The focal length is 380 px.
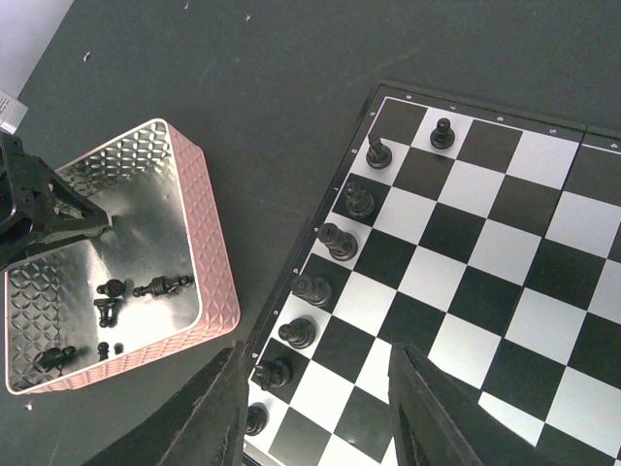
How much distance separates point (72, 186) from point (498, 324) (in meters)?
0.360

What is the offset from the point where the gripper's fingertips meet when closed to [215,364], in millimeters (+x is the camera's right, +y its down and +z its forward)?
(-22, -6, -17)

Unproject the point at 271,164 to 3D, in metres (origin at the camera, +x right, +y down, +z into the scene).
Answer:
(-0.029, -0.057, 0.312)

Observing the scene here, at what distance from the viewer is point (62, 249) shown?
1.168 feet

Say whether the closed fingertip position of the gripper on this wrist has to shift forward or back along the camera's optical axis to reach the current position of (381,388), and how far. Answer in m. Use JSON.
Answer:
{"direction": "forward", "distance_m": 0.129}

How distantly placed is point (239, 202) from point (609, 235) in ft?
0.814

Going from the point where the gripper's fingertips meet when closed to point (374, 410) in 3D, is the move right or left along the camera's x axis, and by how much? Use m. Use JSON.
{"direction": "right", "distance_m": 0.037}

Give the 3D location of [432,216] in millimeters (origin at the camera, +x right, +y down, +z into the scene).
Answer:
(81, -11, 243)

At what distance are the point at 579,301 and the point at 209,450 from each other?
216mm

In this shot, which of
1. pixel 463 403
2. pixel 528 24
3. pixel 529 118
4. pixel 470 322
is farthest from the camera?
pixel 528 24

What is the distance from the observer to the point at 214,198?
1.052ft

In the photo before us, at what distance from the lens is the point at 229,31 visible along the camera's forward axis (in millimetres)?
372

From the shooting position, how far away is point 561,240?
216mm

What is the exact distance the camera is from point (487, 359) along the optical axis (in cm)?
21.1

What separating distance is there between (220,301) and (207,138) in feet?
0.519

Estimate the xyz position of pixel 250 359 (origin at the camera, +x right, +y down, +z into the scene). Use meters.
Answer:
(-0.038, 0.085, 0.256)

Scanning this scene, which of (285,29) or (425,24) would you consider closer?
(425,24)

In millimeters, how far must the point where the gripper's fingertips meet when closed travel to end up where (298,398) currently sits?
159

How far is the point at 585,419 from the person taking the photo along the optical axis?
0.624 ft

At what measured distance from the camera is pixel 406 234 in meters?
0.245

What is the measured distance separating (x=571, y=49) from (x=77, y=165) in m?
0.390

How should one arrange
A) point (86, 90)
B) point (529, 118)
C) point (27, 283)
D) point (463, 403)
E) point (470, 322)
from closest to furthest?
point (463, 403) < point (470, 322) < point (529, 118) < point (27, 283) < point (86, 90)

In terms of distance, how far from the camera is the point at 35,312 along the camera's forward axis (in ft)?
1.033

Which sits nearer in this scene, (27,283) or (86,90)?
(27,283)

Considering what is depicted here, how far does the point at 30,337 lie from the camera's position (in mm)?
301

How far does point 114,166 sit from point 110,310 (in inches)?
4.95
